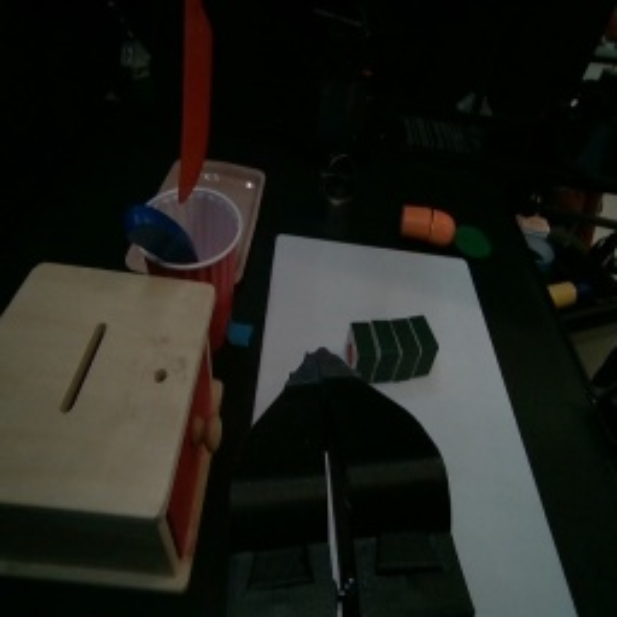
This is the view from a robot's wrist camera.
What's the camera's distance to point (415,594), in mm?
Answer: ~64 mm
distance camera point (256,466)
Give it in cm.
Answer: ~7.9 cm
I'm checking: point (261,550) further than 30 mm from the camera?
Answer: yes
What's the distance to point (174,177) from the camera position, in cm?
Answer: ~52.0 cm
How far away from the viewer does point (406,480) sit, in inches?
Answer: ~2.8 in
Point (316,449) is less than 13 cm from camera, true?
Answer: yes
